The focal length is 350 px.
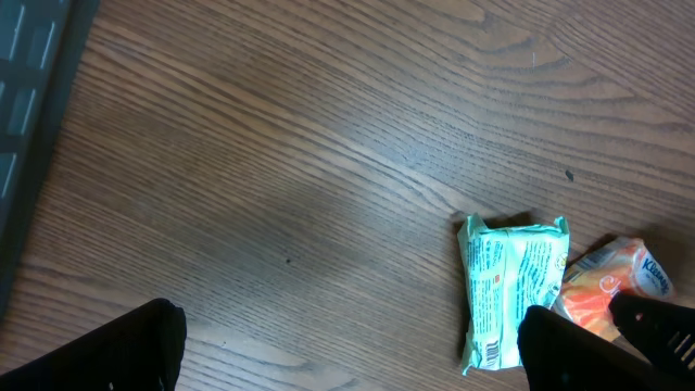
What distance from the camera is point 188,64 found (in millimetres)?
233

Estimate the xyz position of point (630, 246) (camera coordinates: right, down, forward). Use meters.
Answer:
(0.208, 0.036, 0.257)

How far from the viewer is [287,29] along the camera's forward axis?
236 millimetres

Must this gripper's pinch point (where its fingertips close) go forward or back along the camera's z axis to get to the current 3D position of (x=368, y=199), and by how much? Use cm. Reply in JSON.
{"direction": "forward", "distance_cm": 15.9}

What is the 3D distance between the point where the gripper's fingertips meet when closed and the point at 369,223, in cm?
16.3

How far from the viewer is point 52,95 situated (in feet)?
0.731

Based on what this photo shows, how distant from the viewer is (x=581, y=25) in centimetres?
25.4

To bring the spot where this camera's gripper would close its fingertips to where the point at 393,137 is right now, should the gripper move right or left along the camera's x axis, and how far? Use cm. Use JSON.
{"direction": "right", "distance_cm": 3.3}

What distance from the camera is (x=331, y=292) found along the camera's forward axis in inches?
10.26

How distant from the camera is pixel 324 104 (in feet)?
0.800

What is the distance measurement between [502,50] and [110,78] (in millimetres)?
269

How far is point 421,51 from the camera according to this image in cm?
24.6

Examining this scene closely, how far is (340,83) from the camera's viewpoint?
243 mm

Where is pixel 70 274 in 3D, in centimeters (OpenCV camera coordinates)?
(-19.4, 5.4, 24.3)

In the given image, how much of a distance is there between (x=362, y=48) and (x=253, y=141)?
98 mm

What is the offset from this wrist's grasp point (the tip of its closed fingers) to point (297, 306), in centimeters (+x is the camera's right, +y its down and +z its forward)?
(-3.7, 4.7, 16.4)

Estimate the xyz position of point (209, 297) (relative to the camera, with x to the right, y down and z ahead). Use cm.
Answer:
(-10.1, 7.2, 25.3)

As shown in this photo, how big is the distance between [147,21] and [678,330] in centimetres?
38.5

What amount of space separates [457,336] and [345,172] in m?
0.155

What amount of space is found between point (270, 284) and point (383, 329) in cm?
9.2

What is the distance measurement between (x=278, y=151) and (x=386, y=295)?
132 millimetres

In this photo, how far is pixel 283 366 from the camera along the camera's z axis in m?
0.264

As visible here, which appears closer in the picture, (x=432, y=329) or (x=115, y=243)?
(x=115, y=243)
